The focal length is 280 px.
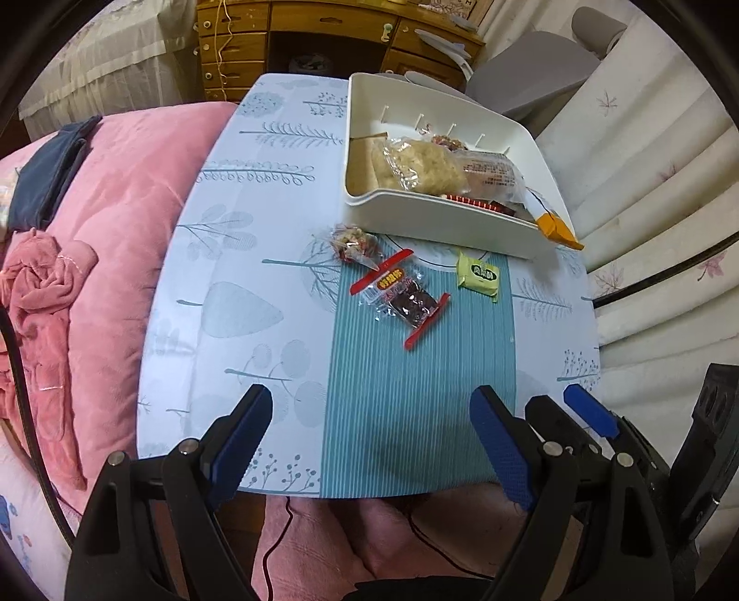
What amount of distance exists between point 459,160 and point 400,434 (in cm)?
33.7

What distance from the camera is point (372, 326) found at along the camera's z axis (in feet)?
0.973

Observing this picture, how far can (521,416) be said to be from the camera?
0.309m

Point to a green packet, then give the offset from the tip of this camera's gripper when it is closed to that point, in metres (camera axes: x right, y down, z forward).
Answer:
(481,276), offset (0.139, -0.080, 0.199)

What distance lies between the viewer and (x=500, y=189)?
1.003 feet

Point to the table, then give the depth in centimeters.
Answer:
(231, 278), 27.6 centimeters

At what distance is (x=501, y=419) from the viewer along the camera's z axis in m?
0.086

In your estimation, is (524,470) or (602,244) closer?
(524,470)

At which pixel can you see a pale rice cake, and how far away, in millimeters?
[425, 164], 259 millimeters

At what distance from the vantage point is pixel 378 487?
0.250 meters

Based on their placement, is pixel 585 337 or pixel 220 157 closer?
pixel 220 157

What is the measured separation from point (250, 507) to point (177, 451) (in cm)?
92.4

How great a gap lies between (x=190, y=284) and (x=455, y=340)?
0.302 meters

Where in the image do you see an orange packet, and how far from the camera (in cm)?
[559, 229], 25.5 cm

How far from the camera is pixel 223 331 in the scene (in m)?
0.259

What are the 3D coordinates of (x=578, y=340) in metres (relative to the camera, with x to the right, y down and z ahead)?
(0.344, 0.045, 0.371)

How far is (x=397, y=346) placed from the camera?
0.297m

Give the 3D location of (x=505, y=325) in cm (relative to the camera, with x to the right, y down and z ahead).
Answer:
(17.8, 1.6, 33.9)

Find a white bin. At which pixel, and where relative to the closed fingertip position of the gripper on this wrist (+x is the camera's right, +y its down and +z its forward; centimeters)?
(444,222), offset (8.4, -13.4, 16.3)

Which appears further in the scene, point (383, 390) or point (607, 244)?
point (607, 244)

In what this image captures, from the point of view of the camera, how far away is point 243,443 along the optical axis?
84 millimetres

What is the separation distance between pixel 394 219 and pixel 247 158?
223 millimetres
